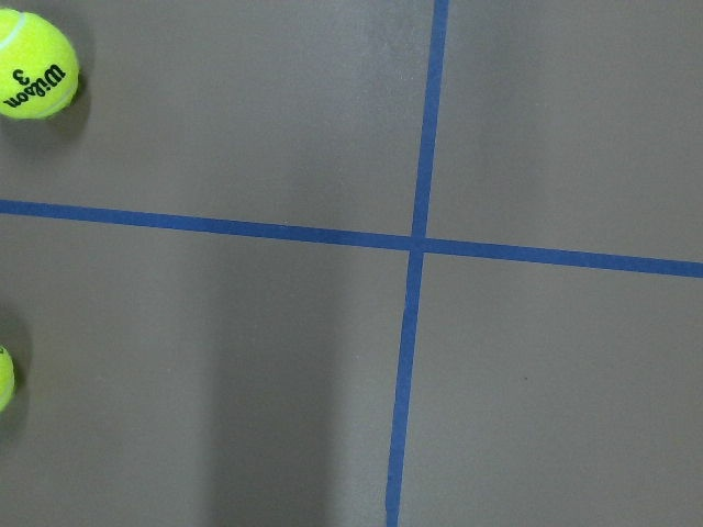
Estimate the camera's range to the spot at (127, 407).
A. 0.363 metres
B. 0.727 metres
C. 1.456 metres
A
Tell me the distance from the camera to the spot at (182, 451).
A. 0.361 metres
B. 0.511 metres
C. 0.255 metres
A
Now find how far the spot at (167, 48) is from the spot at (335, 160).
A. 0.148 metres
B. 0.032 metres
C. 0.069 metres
A
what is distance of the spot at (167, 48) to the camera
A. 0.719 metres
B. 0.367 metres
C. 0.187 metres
B
